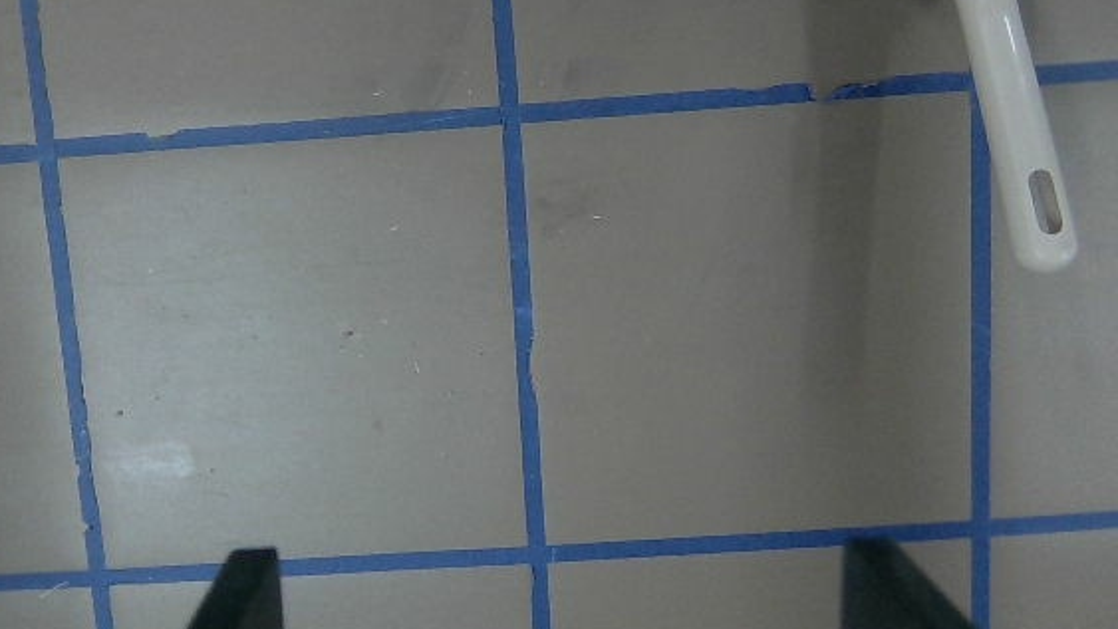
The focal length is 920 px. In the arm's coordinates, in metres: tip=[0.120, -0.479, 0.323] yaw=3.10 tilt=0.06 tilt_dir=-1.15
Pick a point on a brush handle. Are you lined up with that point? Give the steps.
Brush handle: pixel (1023, 151)
Spot straight below the gripper: (530, 308)
Gap right in the picture ≈ 0.209 m
Gap up in the picture ≈ 0.074 m
Picture right, in the arm's axes = (cos(yaw), sin(yaw)) = (cos(3.10), sin(3.10)) = (-0.999, 0.042)
Picture up, in the arm's axes = (-sin(yaw), cos(yaw)) = (-0.042, -0.999)
Move = gap right × picture right + gap up × picture up = 0.209 × (-0.999, 0.042) + 0.074 × (-0.042, -0.999) = (-0.212, -0.065) m
Goal = tip + move = (0.120, -0.479) + (-0.212, -0.065) = (-0.092, -0.544) m
Length of the move = √((-0.212)² + (-0.065)²) = 0.222 m
Lined up (within 0.02 m)? 0.222 ≥ 0.02, so no
